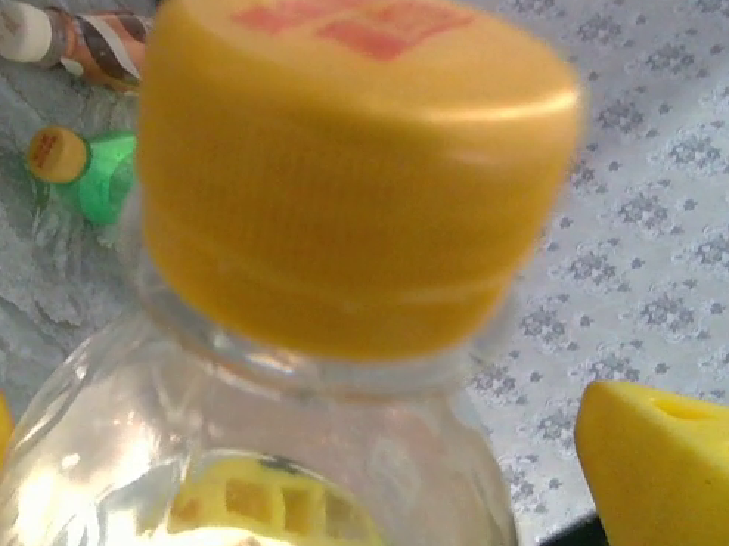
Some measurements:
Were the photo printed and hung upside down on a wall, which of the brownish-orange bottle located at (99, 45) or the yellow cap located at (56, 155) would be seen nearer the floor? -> the brownish-orange bottle
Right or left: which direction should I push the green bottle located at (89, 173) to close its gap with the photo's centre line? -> right
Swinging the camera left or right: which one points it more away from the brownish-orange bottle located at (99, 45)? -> right
